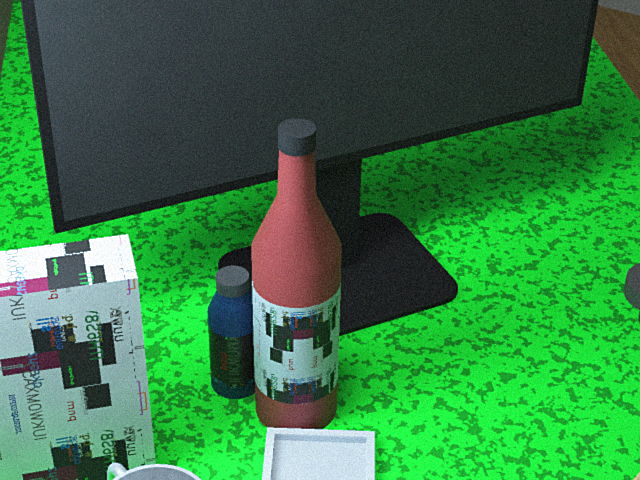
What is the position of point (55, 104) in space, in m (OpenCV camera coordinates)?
(-0.223, -0.114, 0.994)

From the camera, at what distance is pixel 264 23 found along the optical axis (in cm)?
104.0

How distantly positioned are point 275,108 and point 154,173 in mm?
127

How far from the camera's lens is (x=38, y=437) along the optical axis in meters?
0.971

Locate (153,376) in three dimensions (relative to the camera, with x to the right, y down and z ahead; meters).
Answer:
(-0.160, 0.131, 1.133)

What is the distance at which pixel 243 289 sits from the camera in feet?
3.441

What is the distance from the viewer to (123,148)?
1.047 metres

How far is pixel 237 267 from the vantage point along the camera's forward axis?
106.3cm

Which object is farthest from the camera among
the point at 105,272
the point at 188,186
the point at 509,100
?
the point at 509,100

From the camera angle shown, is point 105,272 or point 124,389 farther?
point 124,389

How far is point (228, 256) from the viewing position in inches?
50.13

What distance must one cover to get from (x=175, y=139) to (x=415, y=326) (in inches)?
12.53

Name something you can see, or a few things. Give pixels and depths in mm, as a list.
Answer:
- monitor (266, 63): 1064 mm

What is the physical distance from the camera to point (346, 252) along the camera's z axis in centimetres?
125.0

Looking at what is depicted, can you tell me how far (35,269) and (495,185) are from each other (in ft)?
2.189

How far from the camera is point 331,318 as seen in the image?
1010 mm

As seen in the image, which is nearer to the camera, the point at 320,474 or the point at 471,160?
the point at 320,474

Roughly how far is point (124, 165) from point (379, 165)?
0.460m
